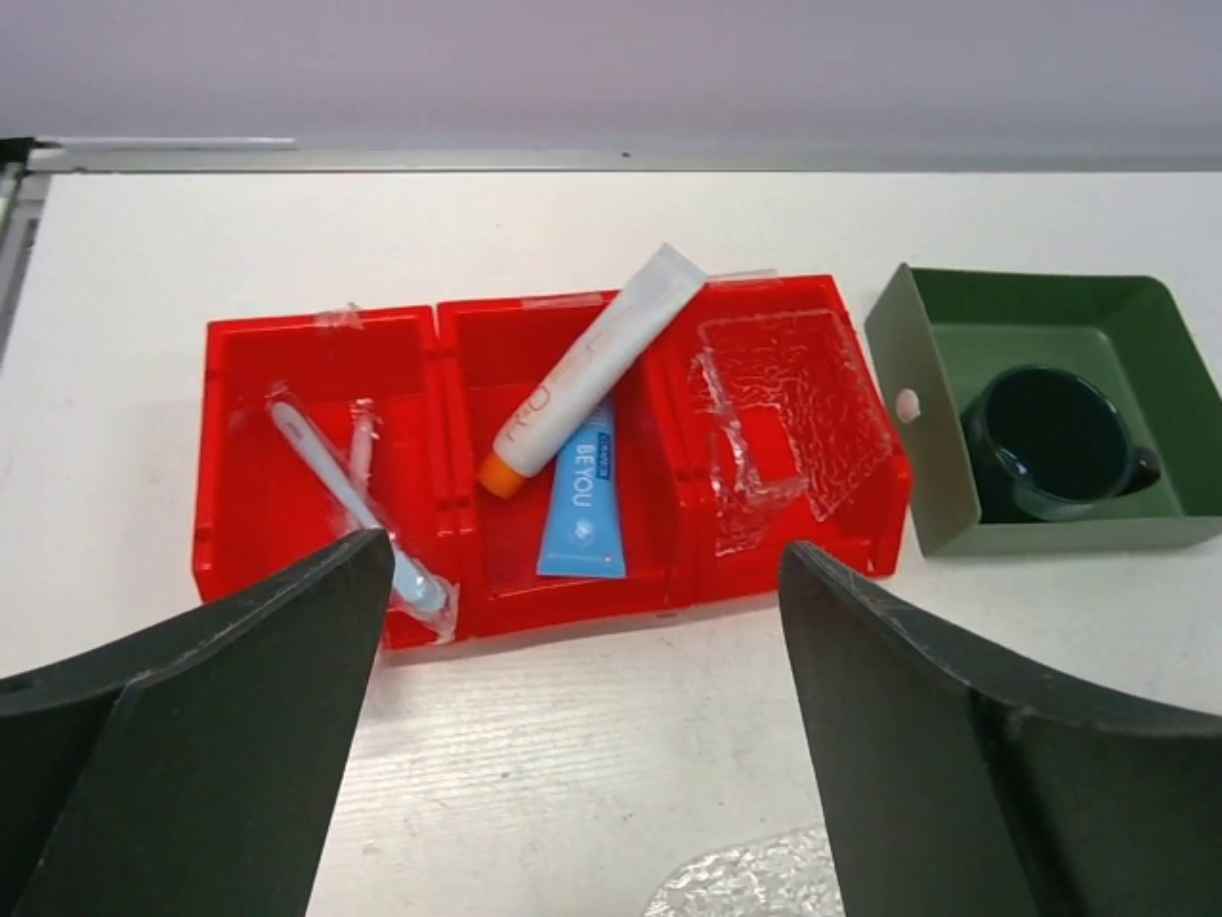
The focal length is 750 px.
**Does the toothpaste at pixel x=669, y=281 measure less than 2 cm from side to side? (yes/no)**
No.

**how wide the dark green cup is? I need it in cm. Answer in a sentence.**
From the image, the width of the dark green cup is estimated at 9.3 cm.

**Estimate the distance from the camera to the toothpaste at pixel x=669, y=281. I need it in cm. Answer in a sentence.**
Along the camera's viewing axis, the toothpaste at pixel x=669, y=281 is 40.7 cm out.

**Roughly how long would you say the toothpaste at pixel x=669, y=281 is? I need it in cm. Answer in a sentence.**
The real-world length of the toothpaste at pixel x=669, y=281 comes to approximately 16.8 cm.

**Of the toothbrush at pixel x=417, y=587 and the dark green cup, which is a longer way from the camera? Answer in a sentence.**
Ranking the toothbrush at pixel x=417, y=587 and the dark green cup by depth, the farther comes out as the dark green cup.

